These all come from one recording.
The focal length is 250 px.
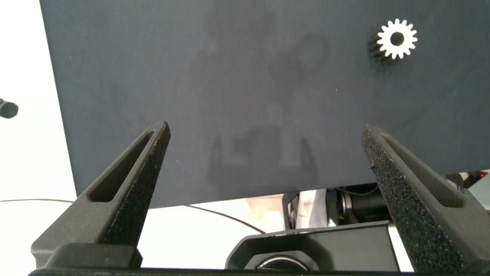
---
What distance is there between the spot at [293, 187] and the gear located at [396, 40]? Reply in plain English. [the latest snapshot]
The gear located at [396, 40] lies at a distance from the spot at [293, 187] of about 20.6 cm.
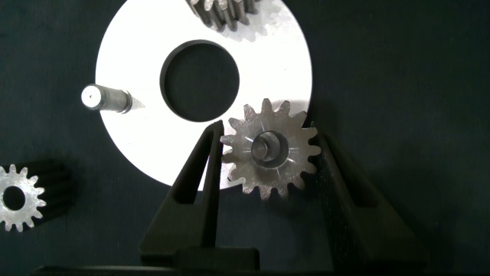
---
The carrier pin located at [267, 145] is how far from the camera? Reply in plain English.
The camera is separated from the carrier pin located at [267, 145] by 10.4 cm.
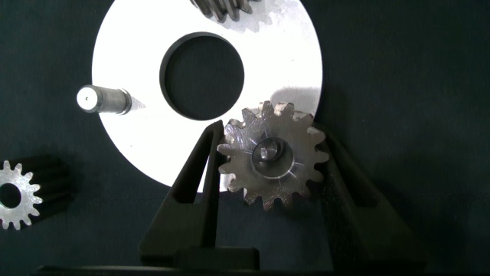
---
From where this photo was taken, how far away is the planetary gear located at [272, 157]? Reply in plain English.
The distance between the lens and the planetary gear located at [272, 157] is 9.4 cm.
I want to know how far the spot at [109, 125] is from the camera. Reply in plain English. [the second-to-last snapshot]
The spot at [109, 125] sits 16.0 cm from the camera.
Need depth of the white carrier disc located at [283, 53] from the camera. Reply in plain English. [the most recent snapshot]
Looking through the camera, the white carrier disc located at [283, 53] is about 13.7 cm away.
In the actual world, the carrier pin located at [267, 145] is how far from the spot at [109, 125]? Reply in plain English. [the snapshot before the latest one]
The segment joining the carrier pin located at [267, 145] and the spot at [109, 125] has a length of 11.2 cm.
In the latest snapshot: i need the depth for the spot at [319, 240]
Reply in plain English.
From the lens, the spot at [319, 240] is about 15.2 cm away.
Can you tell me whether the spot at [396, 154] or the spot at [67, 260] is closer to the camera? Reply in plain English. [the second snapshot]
The spot at [396, 154] and the spot at [67, 260] differ in depth, and the closer of them is the spot at [396, 154].
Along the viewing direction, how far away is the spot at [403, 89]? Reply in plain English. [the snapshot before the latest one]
From where the picture was taken, the spot at [403, 89] is about 15.1 cm away.
